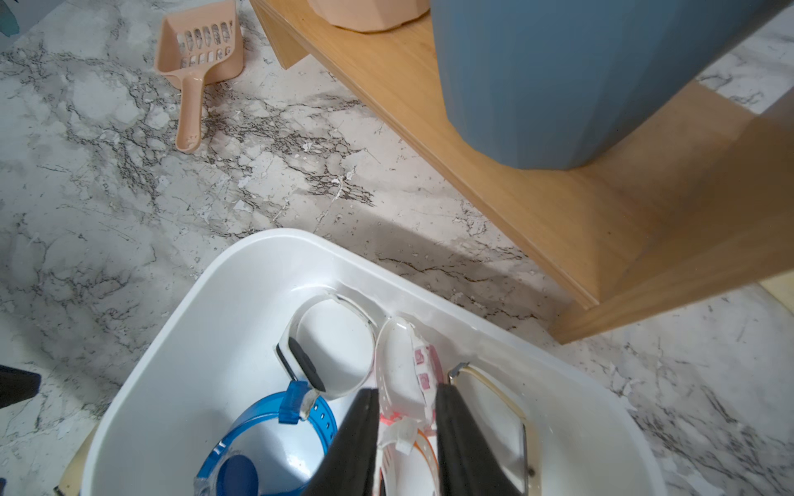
The camera sees the translucent blue watch at a depth of 16 cm.
The left/right displacement of the translucent blue watch relative to the tool tip is 10 cm left.
Looking through the wrist camera, the vertical separation between the gripper's forward line and the translucent blue watch is 9 cm down.
